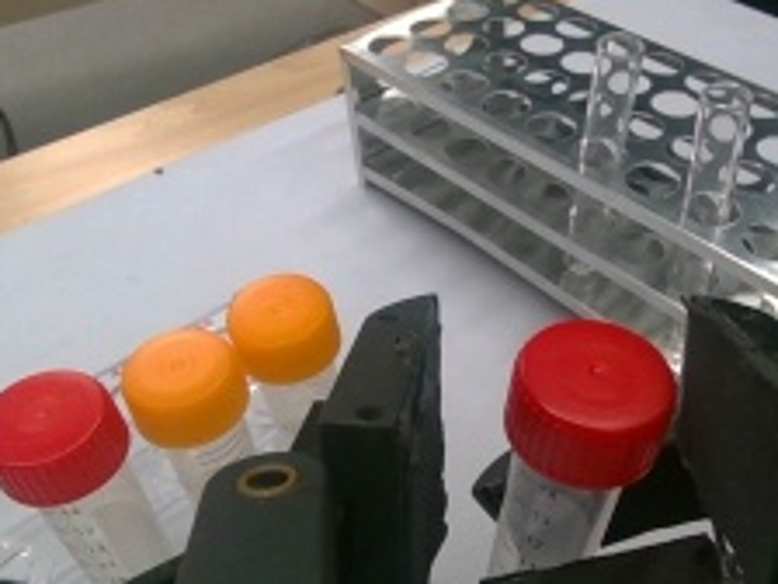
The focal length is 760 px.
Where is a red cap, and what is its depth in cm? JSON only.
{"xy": [592, 398], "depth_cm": 9.4}
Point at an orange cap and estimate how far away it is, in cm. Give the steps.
Location: (279, 321)
Edge pixels: (271, 280), (296, 381)
Span in pixels = sqrt((296 - 271)^2 + (381 - 280)^2) = 104 px
Physical span: about 2.1 cm
Distance from the camera = focal length * physical span / span in pixels = 760 * 2.1 / 104 = 15.3 cm
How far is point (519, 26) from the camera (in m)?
0.34
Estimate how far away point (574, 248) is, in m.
0.28
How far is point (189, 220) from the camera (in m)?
0.36
